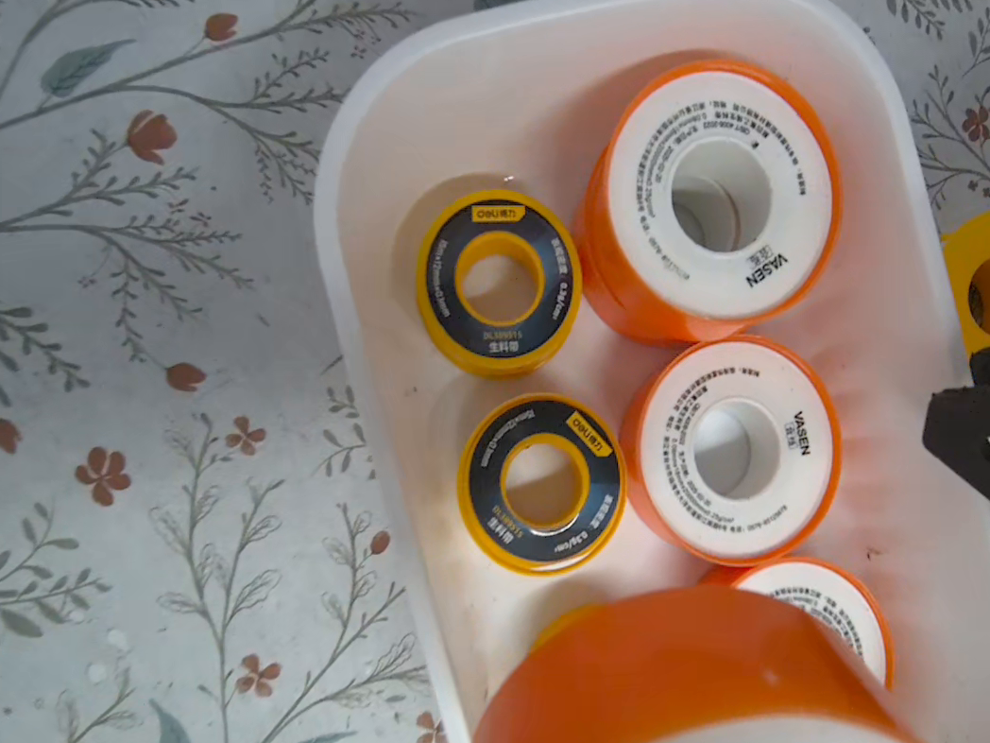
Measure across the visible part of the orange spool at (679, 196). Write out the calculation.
True size ≈ 7.2 cm
Endpoints: (598, 162), (827, 258)
Apparent size = √((827 − 598)² + (258 − 162)²) = 248 px
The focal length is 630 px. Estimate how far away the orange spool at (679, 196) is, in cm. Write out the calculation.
Depth = focal length × true size ÷ apparent size = 630 × 7.2 ÷ 248 = 18.3 cm
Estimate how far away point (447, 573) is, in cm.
21.6
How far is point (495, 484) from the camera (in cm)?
20.7
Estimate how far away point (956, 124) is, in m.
0.25
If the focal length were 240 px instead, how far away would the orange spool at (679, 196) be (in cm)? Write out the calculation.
Depth = focal length × true size ÷ apparent size = 240 × 7.2 ÷ 248 = 7.0 cm
